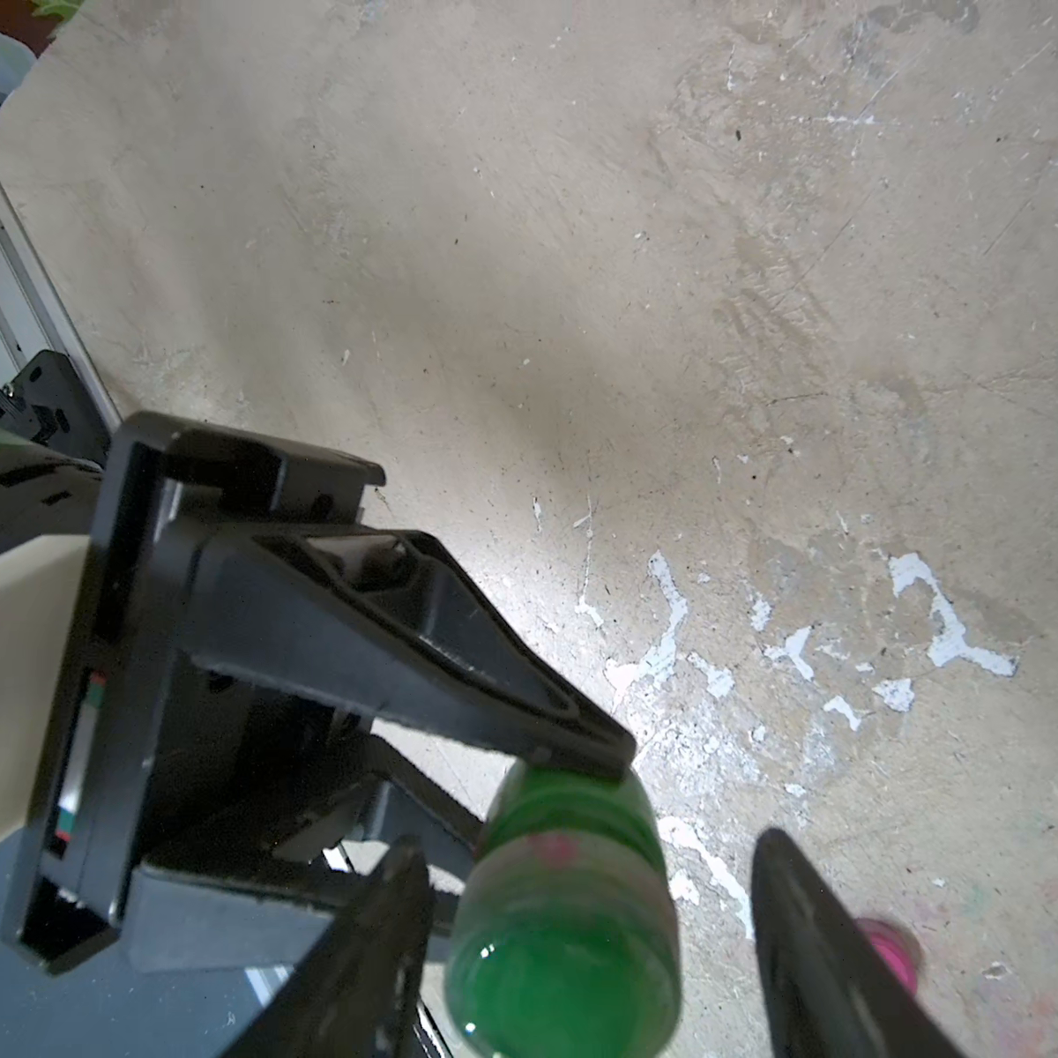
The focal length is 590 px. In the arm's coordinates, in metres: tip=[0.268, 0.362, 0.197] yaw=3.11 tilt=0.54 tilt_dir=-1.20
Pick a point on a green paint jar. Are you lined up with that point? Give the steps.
Green paint jar: pixel (563, 945)
Where the gripper would land: (590, 866)
Error right in the picture: about 0.000 m
Error up in the picture: about -0.002 m
Picture right, in the arm's axes = (cos(yaw), sin(yaw)) = (cos(3.11), sin(3.11)) = (-1.000, 0.032)
Picture up, in the arm's axes = (-sin(yaw), cos(yaw)) = (-0.032, -1.000)
Move = error right * picture right + error up * picture up = 0.000 * (-1.000, 0.032) + (-0.002) * (-0.032, -1.000) = (0.000, 0.002) m
Goal = tip + move = (0.268, 0.362) + (0.000, 0.002) = (0.268, 0.364) m
Distance to move = sqrt(0.000^2 + 0.002^2) = 0.002 m
Lined up (within 0.02 m)? 0.002 < 0.02, so yes
